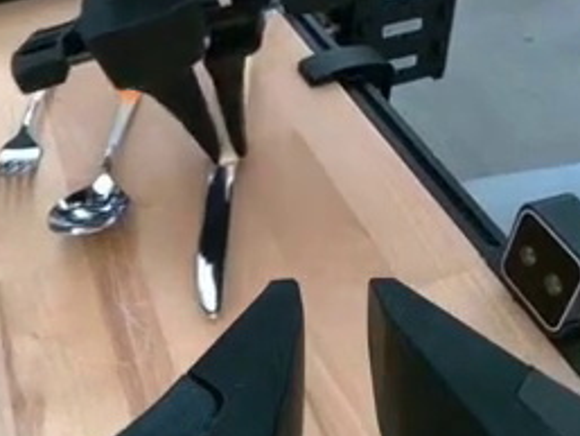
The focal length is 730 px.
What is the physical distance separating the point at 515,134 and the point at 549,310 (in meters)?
1.43

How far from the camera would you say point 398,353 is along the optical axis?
8.9cm

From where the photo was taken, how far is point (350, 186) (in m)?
0.40

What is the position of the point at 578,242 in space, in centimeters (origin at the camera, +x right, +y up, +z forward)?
(11.6, -1.0, 30.0)

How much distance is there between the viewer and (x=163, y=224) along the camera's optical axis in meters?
0.38

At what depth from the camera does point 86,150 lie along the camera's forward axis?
1.409ft

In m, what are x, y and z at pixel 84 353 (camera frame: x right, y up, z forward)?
(-0.092, -0.060, 0.327)

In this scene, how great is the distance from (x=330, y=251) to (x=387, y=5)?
0.40 m

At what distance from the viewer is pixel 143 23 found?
0.30 m

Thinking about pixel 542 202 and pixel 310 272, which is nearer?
pixel 542 202

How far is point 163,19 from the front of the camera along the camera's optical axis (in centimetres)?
30.4

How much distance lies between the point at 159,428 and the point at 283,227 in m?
0.32

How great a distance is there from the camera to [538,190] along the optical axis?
0.59 m

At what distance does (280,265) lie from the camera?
363mm

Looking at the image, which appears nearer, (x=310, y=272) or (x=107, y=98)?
(x=310, y=272)

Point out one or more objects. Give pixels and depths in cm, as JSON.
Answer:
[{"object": "spoon", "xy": [91, 208], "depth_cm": 38.3}, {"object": "black frame rail", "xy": [432, 177], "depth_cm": 40.9}, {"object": "fork", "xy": [19, 150], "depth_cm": 42.7}]

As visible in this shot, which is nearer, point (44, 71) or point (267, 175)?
point (44, 71)

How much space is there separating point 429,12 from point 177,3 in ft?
1.51
